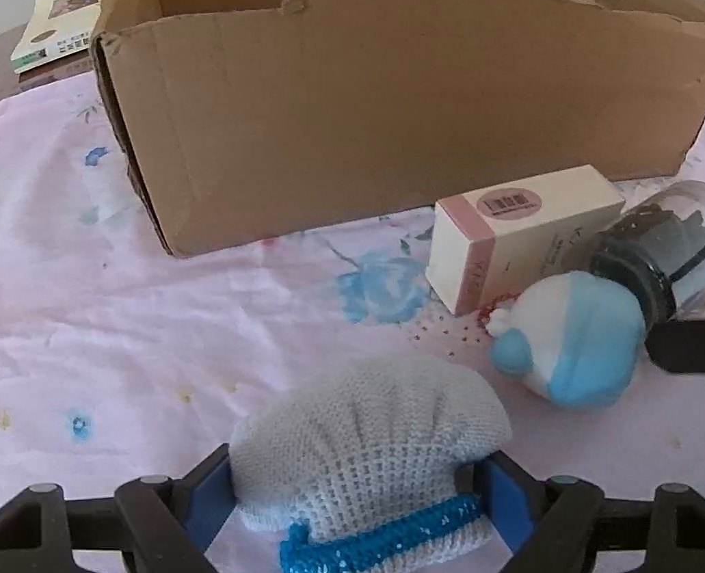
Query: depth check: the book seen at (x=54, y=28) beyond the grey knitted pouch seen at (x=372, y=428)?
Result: Yes.
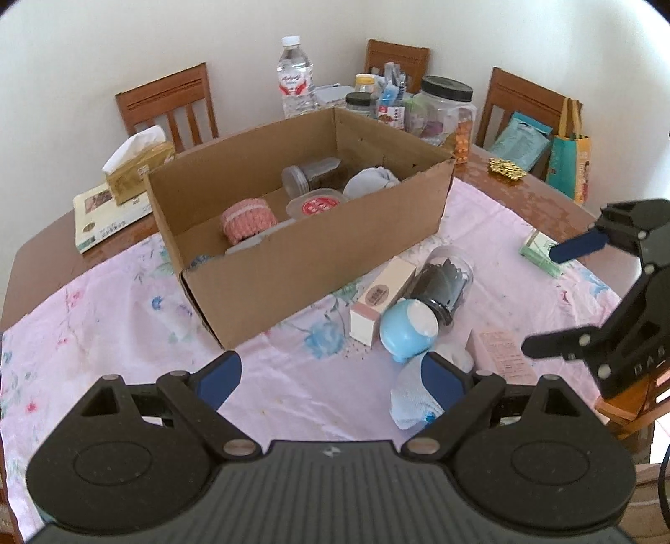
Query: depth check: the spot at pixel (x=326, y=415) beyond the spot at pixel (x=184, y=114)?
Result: No.
